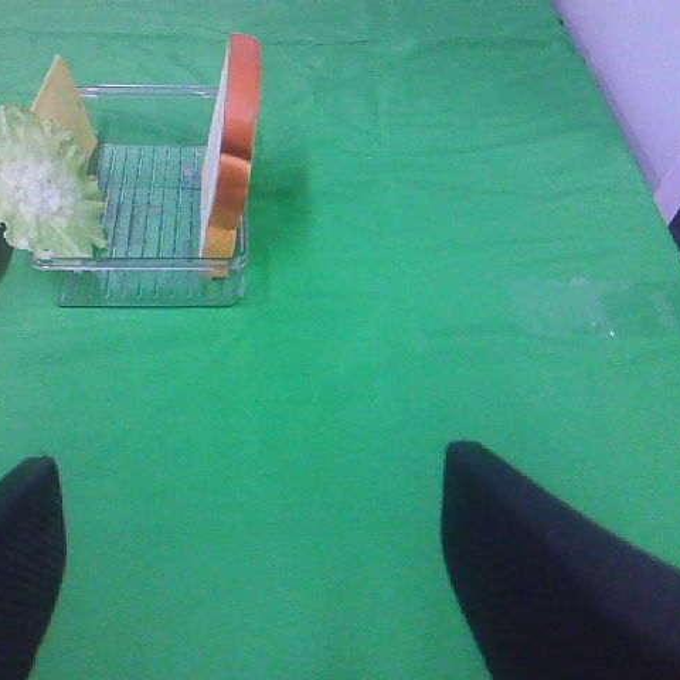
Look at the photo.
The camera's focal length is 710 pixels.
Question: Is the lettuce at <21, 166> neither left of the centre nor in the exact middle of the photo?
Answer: no

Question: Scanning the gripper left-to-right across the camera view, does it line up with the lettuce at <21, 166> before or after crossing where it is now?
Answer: before

